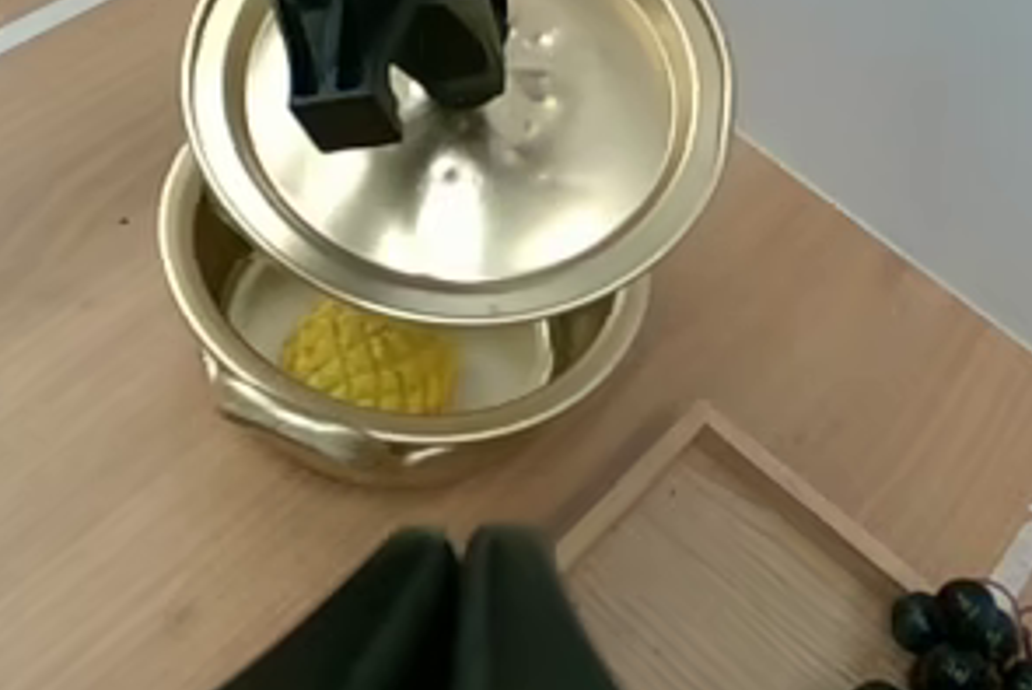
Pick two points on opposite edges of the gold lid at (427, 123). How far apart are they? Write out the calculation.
Actual size ≈ 16.9 cm
Edges: (207, 179), (726, 49)
Size in pixels = √((726 − 207)² + (179 − 49)²) = 535 px
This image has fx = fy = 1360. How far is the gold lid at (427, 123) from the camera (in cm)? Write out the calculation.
Distance from the camera = focal length × actual size ÷ size in pixels = 1360 × 16.9 ÷ 535 = 43.0 cm
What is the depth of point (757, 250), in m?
0.59
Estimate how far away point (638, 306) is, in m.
0.47
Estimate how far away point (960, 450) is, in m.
0.55
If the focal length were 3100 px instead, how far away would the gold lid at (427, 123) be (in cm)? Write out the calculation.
Distance from the camera = focal length × actual size ÷ size in pixels = 3100 × 16.9 ÷ 535 = 97.9 cm
